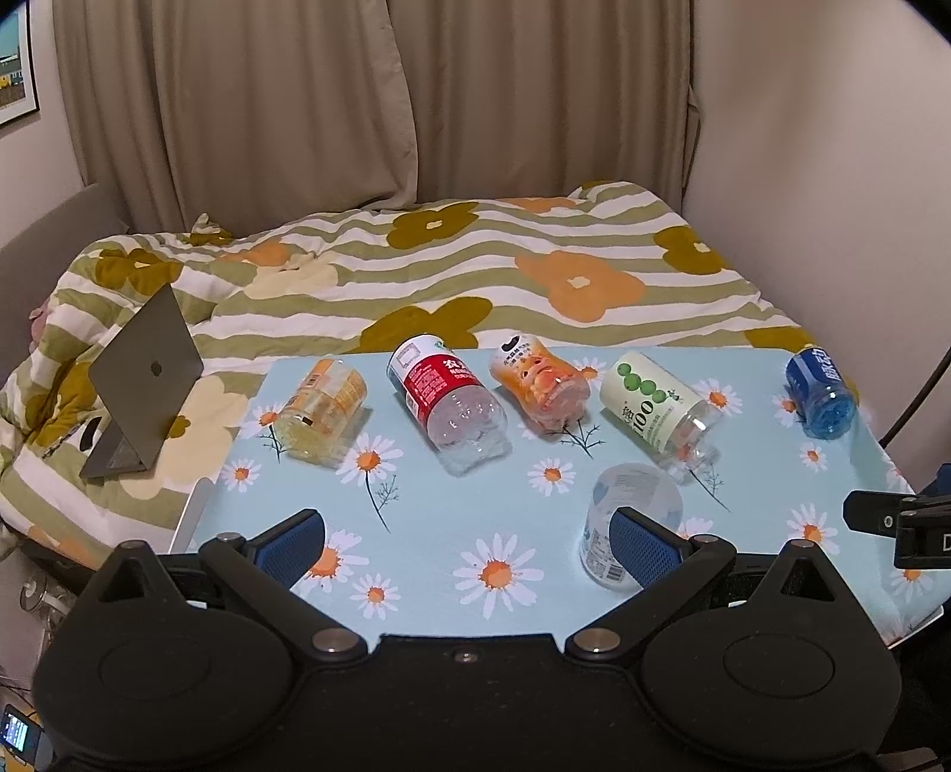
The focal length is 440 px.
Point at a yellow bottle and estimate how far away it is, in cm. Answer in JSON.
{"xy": [312, 421], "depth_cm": 35.0}
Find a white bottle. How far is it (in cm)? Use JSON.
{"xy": [460, 416], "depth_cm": 35.8}
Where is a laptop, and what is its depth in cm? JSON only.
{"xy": [143, 376], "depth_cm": 59.9}
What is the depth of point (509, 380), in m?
0.399
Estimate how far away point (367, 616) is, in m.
0.286
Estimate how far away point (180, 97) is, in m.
0.974
